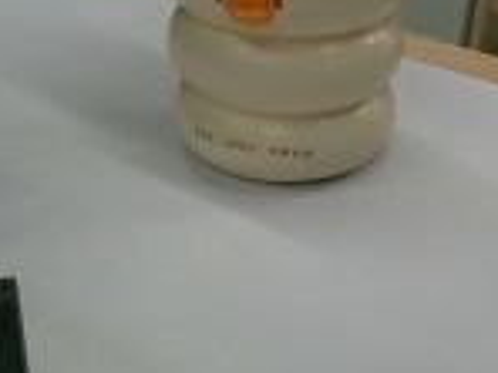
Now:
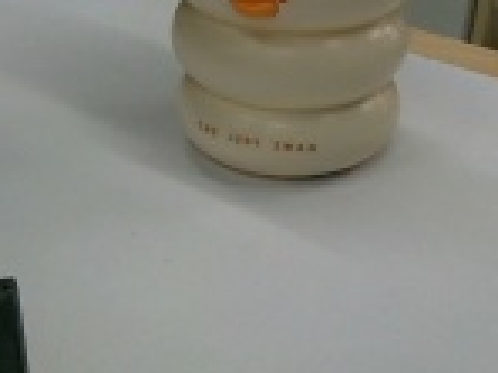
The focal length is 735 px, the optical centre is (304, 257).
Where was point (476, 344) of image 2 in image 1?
[471, 347]
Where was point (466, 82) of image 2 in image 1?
[461, 86]
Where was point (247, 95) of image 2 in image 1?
[243, 101]
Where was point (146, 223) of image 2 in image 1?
[143, 228]
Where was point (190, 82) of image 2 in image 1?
[186, 88]
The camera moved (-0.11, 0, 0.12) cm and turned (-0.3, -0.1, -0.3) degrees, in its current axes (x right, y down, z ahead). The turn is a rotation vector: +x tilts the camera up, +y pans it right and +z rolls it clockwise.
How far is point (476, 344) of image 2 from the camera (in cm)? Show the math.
Match in image 1: (471, 347)
Lens distortion: small
With the camera's turn undone = (471, 347) rotated by (0.3, 0.1, 0.3) degrees = (472, 344)
Shift in x = 472 − 476 = -4 px, too small to triangulate
Estimated depth ≈ 24.4 cm
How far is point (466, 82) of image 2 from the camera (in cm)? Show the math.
Match in image 1: (461, 86)
Lens distortion: small
With the camera's turn undone = (461, 86) rotated by (0.3, 0.1, 0.3) degrees = (463, 83)
Shift in x = 463 − 466 = -3 px, too small to triangulate
Estimated depth ≈ 41.6 cm
